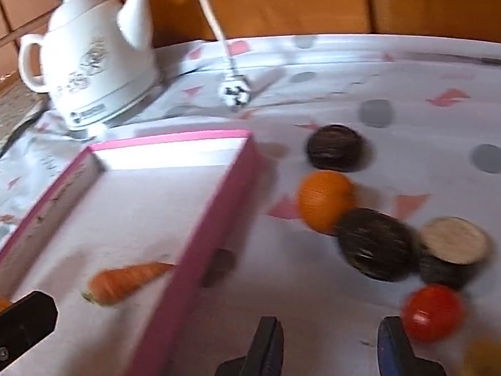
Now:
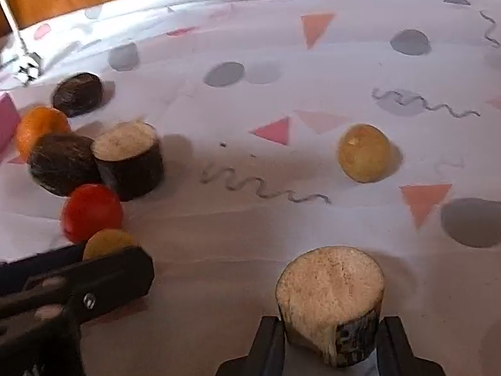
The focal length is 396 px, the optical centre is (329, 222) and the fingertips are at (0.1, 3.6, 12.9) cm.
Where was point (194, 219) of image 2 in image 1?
out of view
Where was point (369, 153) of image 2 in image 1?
out of view
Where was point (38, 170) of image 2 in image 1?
[367, 255]
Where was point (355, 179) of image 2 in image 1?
out of view
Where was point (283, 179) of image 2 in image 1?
out of view
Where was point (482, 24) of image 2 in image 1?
out of view
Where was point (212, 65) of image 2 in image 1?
[473, 144]
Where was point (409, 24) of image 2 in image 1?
out of view
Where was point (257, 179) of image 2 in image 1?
out of view
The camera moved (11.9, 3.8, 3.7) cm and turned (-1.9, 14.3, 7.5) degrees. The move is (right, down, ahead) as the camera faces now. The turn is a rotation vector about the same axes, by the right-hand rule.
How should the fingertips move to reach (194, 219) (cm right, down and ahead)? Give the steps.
In image 1: out of view, so can't triangulate
Estimated depth: about 17.3 cm
Right of the camera: about -6.1 cm
Down from the camera: about -0.2 cm
From the fingertips = (right, down, depth) - fingertips = (-6.1, -0.2, 17.3) - (0.1, 3.6, 12.9) = (-6.2, -3.8, 4.4) cm
Would closing now pinch that exact spot? no
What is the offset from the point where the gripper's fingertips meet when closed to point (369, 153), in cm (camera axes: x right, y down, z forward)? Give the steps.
In image 1: out of view, so can't triangulate
Estimated depth: about 17.5 cm
Right of the camera = (x - centre x) * depth / focal length = (369 - 329) * 17.5 / 396 = 1.8 cm
Down from the camera = (y - centre y) * depth / focal length = (153 - 222) * 17.5 / 396 = -3.0 cm
From the fingertips = (right, down, depth) - fingertips = (1.8, -3.0, 17.5) - (0.1, 3.6, 12.9) = (1.7, -6.6, 4.6) cm
Would closing now pinch that exact spot? no
